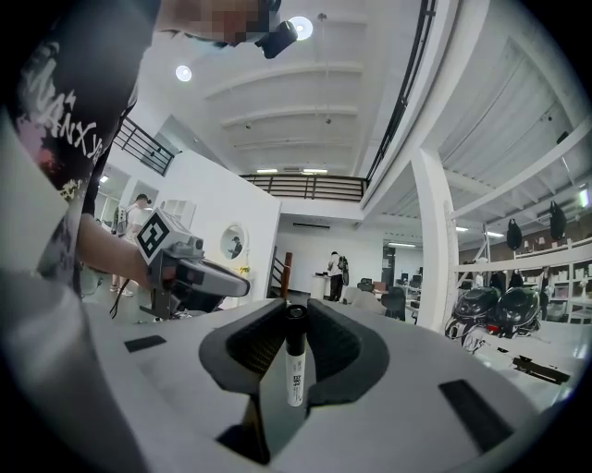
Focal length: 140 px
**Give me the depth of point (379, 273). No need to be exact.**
~14 feet

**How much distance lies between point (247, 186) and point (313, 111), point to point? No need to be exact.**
~13 feet

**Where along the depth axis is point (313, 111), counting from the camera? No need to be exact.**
~13 feet

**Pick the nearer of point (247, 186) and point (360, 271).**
point (247, 186)

